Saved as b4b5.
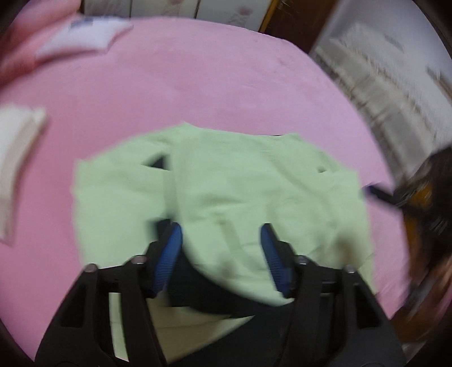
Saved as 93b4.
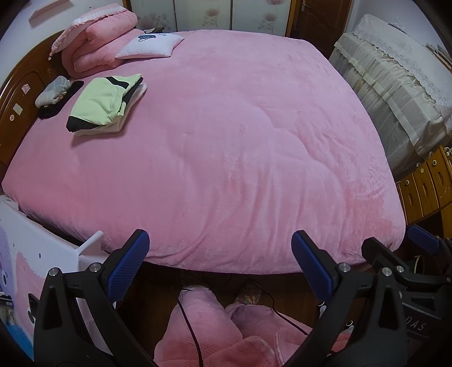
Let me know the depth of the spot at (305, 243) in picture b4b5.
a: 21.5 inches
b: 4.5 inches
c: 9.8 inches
c
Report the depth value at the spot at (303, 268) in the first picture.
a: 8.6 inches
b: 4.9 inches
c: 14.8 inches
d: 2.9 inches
d
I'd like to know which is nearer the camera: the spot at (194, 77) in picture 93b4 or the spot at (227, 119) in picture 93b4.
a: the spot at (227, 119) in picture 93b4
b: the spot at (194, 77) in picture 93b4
a
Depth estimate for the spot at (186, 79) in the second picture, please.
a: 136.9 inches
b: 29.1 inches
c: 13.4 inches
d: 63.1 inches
b
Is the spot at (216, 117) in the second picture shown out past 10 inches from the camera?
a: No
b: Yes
b
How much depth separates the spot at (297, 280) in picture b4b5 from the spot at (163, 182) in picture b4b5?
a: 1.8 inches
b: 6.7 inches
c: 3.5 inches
b
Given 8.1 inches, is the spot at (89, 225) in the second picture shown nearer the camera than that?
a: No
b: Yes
a
